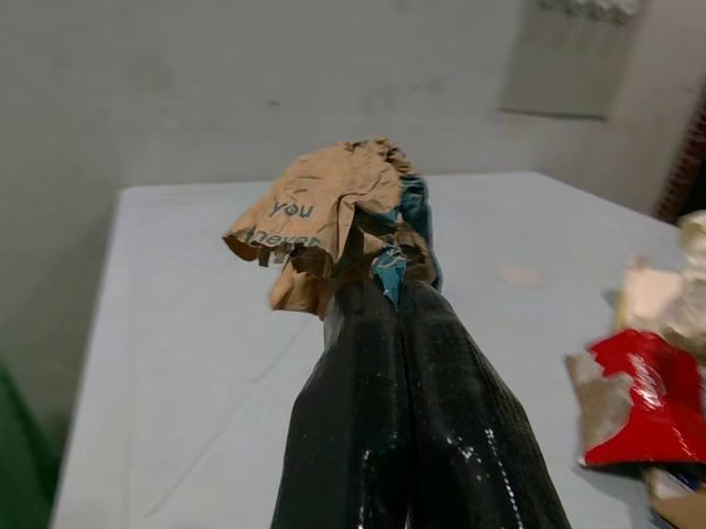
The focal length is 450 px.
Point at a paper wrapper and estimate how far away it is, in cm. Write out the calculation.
Pixel: (327, 217)
Edges: (243, 258), (398, 208)
Span in the image = √((398 - 243)² + (258 - 208)²) = 163 px
Real span ≈ 4.4 cm
Distance from the camera = focal length · real span / span in the image = 450 · 4.4 / 163 = 12.1 cm
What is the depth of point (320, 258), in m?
0.112
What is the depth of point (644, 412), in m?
0.242
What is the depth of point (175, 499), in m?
0.212
